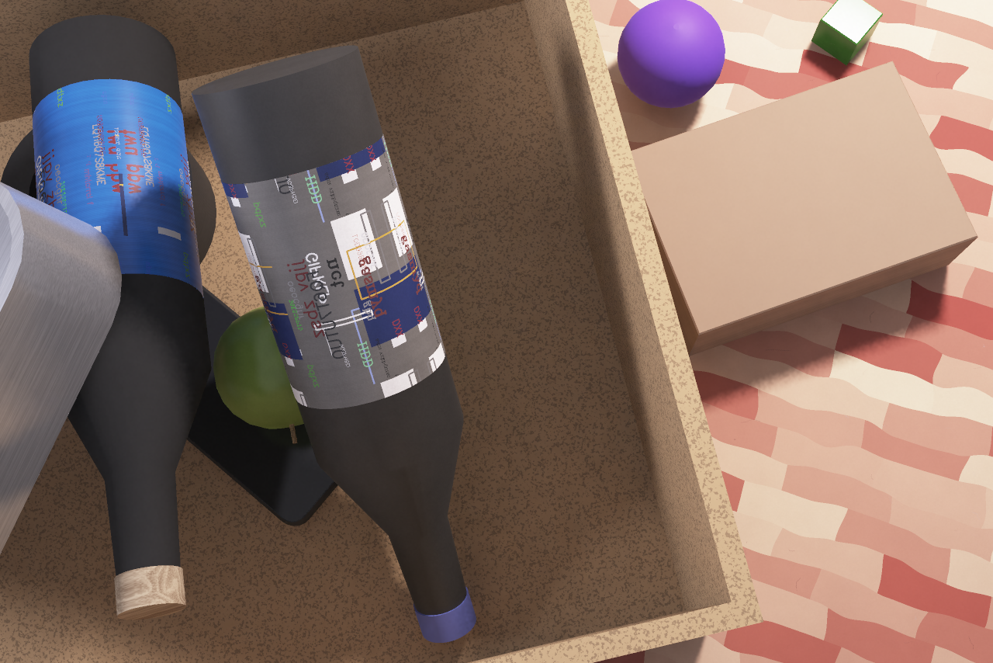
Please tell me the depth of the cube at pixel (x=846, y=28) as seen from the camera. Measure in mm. around 685 mm
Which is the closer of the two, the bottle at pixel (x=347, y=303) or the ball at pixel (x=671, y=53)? the bottle
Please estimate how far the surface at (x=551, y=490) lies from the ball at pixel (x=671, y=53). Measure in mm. around 253 mm
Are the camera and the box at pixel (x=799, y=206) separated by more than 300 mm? yes
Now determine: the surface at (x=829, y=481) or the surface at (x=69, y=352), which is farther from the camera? the surface at (x=829, y=481)
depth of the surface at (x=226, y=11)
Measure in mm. around 663 mm
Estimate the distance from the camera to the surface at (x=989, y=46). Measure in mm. around 706 mm
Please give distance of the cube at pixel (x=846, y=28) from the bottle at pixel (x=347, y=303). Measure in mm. around 361 mm
